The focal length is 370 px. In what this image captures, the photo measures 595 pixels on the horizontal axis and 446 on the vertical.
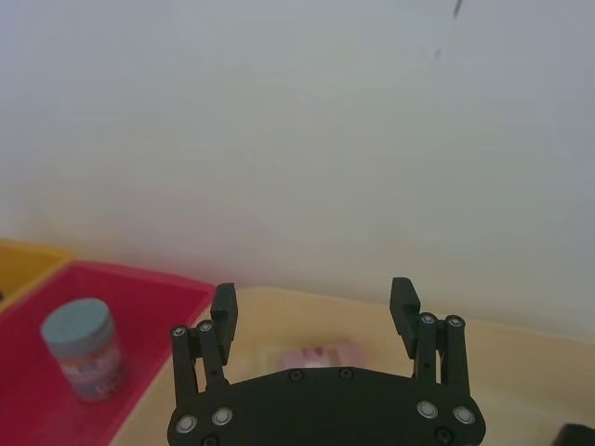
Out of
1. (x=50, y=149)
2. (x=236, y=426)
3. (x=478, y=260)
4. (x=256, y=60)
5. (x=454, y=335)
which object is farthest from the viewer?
(x=50, y=149)

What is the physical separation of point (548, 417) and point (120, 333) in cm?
40.7

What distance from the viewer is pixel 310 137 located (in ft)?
0.97

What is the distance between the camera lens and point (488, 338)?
0.995 feet

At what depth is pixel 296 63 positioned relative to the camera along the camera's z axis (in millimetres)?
268

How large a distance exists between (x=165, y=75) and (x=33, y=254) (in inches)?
10.44

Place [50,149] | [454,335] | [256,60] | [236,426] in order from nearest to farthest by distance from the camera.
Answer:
[236,426] → [454,335] → [256,60] → [50,149]

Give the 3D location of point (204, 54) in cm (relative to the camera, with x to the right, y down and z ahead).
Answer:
(-7.3, -13.1, 28.3)

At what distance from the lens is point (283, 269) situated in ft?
1.23

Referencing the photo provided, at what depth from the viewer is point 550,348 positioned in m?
0.29

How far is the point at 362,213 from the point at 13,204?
437mm

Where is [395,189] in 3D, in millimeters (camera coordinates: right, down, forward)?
(79, -28, 298)

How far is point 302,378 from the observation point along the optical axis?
11.4 cm

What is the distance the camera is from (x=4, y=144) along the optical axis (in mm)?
404

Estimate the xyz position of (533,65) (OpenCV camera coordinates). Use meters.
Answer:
(0.148, -0.100, 0.229)

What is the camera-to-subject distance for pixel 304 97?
28.0 cm

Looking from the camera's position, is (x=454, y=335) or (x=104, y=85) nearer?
(x=454, y=335)

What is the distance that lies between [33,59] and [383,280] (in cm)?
38.4

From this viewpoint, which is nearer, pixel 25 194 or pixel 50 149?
pixel 50 149

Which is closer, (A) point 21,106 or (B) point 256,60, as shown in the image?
(B) point 256,60

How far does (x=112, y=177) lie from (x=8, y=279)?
0.19 metres

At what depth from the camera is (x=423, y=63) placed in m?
0.25

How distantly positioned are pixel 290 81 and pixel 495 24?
0.456 ft
